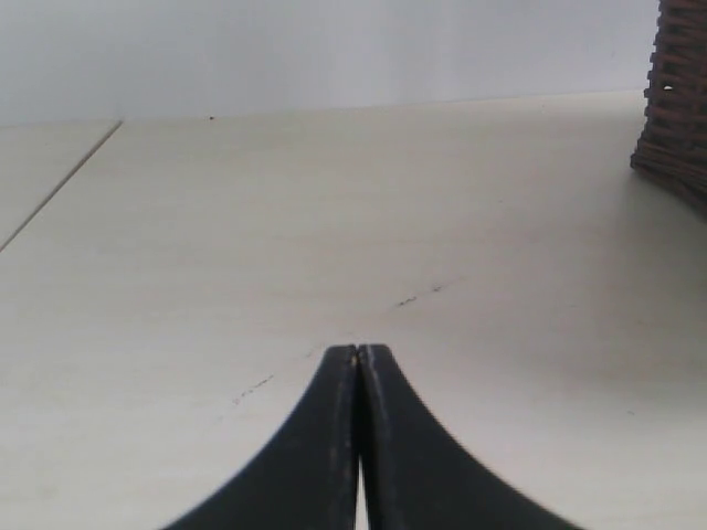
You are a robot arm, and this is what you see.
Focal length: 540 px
Question: Where's the wicker basket near 675,99 relative to the claw, left or right? Answer in a sentence.
Answer: Aligning the TCP with the wicker basket near 675,99 requires a shift to the right.

Question: Distance the end effector must still advance to draw level with the wicker basket near 675,99? Answer in a sentence.
Answer: Along where the gripper points, the separation between its tips and the wicker basket near 675,99 is 32.0 cm.

